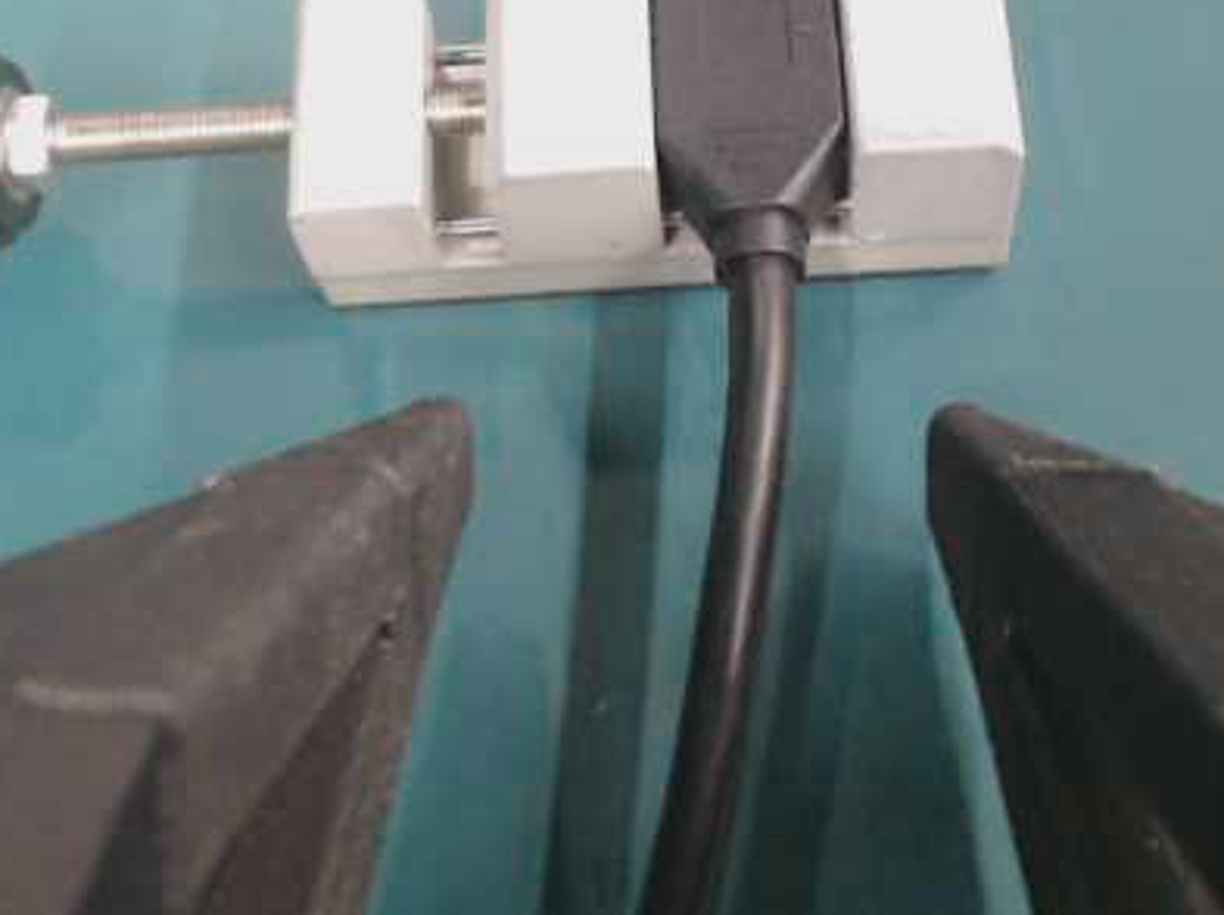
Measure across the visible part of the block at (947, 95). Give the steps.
Actual span ≈ 1.4 cm
Endpoints: (850, 99), (1015, 93)
Span in pixels = √((1015 - 850)² + (99 - 93)²) = 165 px
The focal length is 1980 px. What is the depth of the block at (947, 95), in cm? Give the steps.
Depth = focal length · actual span / span in pixels = 1980 · 1.4 / 165 = 16.8 cm
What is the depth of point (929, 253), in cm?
18.1
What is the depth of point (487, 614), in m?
0.172
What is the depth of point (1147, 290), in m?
0.183
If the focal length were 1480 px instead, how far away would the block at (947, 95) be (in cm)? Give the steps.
Depth = focal length · actual span / span in pixels = 1480 · 1.4 / 165 = 12.6 cm
